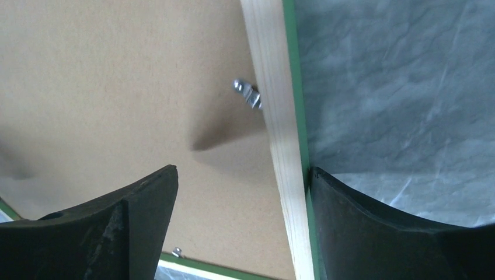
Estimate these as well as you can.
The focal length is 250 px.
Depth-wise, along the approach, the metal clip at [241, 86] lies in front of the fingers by 2.4 cm.
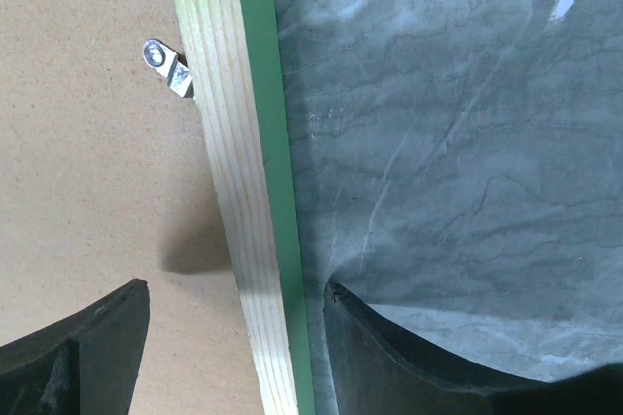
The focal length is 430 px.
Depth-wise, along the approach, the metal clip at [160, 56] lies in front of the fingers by 3.0 cm.
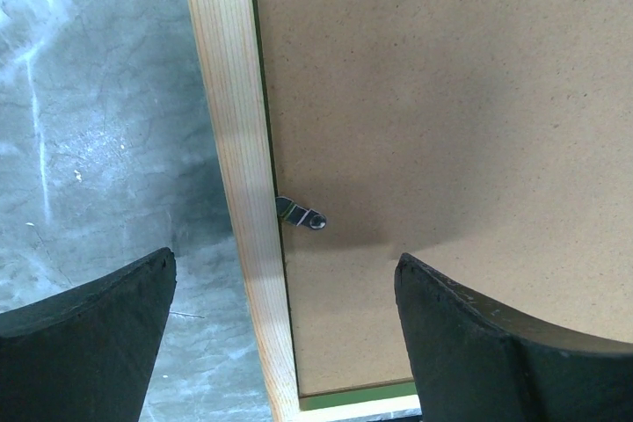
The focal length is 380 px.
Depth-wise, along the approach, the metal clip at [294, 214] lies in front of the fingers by 0.9 cm.
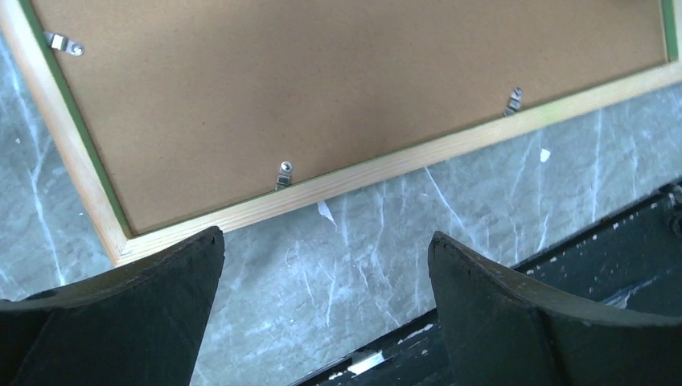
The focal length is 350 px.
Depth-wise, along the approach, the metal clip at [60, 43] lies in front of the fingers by 12.5 cm.
